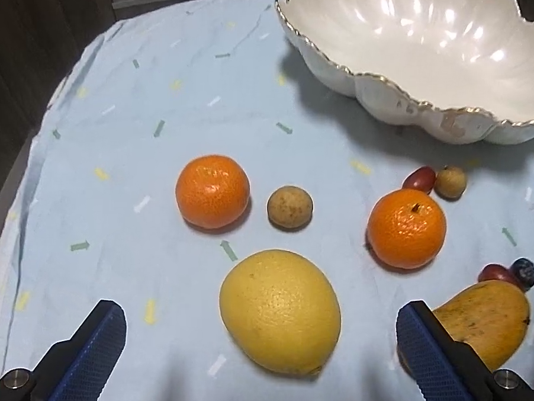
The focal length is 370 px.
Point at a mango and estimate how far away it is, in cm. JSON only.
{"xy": [485, 323], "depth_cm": 14.8}
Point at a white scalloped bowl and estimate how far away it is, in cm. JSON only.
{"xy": [431, 50], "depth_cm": 33.0}
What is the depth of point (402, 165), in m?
0.249
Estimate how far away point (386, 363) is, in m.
0.172
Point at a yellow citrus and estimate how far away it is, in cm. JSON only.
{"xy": [280, 311], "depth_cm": 14.7}
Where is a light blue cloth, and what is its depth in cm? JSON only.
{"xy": [159, 109], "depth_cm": 29.1}
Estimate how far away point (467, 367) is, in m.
0.070
